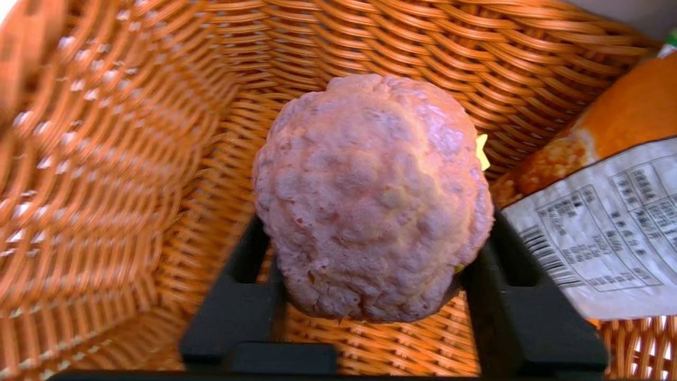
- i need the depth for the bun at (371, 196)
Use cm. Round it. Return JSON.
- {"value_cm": 8}
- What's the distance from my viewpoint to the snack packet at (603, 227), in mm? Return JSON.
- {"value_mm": 104}
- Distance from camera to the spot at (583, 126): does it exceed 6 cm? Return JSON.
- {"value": true}
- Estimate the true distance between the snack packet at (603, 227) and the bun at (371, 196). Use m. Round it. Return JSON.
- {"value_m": 0.08}
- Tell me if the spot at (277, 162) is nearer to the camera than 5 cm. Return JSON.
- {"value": false}
